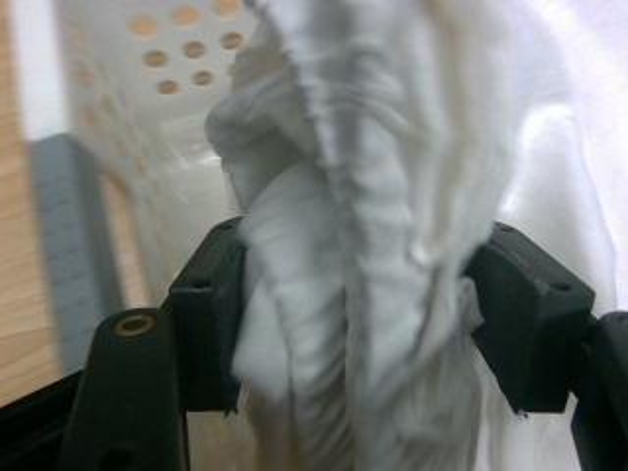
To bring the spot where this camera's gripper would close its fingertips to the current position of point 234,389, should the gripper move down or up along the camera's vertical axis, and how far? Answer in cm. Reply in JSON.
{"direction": "down", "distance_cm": 2.2}

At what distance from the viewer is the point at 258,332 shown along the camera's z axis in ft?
0.273

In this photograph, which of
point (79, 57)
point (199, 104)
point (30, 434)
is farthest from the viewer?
point (199, 104)

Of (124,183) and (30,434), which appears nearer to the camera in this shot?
(30,434)

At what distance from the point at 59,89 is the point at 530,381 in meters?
0.123

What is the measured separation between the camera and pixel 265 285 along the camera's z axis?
0.087m

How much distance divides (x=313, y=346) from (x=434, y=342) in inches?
0.94

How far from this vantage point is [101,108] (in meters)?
0.130

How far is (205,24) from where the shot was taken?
0.158m

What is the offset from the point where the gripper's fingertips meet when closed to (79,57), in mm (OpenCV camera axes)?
(-80, -60, 12)

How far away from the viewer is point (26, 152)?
10.0 cm

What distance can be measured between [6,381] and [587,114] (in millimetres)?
283

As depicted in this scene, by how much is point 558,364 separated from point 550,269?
0.054ft

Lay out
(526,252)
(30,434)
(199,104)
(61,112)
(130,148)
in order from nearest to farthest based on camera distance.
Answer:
1. (30,434)
2. (526,252)
3. (61,112)
4. (130,148)
5. (199,104)

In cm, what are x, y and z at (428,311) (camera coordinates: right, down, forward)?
(2.3, 1.5, 8.5)

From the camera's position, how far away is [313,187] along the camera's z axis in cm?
9.5

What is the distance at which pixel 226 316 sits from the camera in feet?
0.256

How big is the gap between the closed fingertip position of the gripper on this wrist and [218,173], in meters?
0.100

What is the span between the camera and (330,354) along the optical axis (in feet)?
0.273

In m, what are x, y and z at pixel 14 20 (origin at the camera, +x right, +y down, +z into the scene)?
(-0.079, -0.057, 0.113)

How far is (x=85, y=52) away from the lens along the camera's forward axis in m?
0.132

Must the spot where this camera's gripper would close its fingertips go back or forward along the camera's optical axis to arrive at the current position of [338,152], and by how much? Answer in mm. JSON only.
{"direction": "back", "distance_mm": 25}

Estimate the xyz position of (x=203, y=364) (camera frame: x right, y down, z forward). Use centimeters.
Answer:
(-1.9, 2.2, 7.4)

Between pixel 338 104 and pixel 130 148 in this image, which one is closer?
pixel 338 104

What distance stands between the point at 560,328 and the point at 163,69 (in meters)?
0.164

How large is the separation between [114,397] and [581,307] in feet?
0.231

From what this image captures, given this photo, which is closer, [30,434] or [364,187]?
[30,434]
